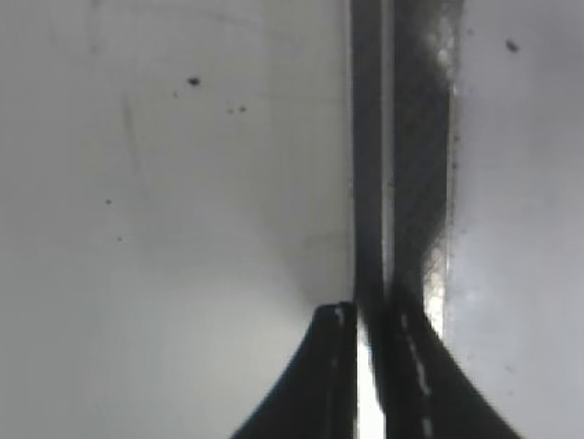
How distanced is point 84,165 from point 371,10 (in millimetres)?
54

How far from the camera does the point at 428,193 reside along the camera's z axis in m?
0.112

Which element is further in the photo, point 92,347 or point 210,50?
point 92,347

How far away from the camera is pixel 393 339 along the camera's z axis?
0.343ft

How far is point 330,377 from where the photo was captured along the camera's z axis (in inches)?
3.68

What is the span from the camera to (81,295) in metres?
0.124

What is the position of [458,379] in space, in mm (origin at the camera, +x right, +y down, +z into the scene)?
(23, 22, 92)

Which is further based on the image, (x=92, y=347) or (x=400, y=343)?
(x=92, y=347)

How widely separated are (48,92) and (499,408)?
99 millimetres

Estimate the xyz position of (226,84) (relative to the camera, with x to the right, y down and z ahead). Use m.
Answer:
(-0.010, -0.021, 0.106)

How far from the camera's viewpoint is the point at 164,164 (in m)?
0.114

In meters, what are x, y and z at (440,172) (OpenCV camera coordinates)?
(0.025, -0.008, 0.110)

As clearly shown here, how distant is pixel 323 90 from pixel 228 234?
31mm

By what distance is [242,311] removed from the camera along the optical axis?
0.410ft

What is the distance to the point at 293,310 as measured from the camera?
0.124m

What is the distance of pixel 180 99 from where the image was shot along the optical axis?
10.8cm

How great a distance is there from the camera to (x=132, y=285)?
0.123m

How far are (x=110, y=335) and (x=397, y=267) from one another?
0.054 meters

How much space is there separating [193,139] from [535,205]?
5.8 cm

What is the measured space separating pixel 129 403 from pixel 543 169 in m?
0.089
